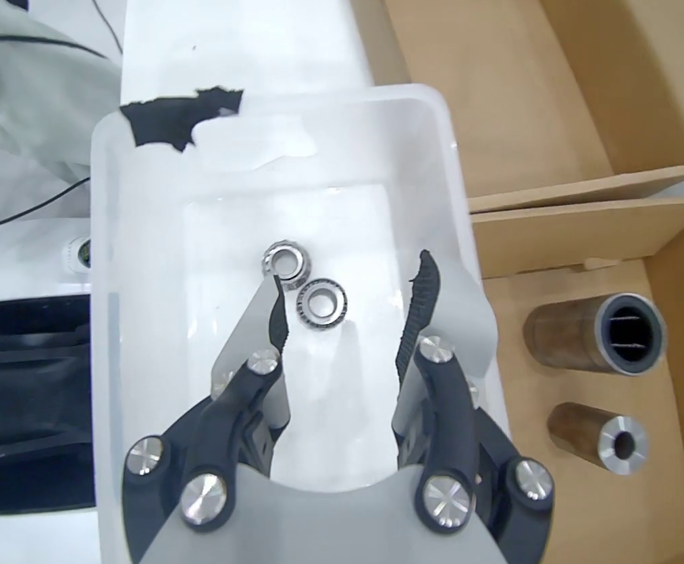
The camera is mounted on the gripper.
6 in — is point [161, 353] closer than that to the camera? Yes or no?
No.

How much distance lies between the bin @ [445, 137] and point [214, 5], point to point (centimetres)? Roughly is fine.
29 cm.

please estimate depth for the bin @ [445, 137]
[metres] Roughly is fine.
0.18 m.

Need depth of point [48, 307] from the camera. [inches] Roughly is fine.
19 in.

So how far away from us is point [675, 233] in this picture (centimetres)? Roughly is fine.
23 cm.

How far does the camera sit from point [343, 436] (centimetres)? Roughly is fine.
24 cm.

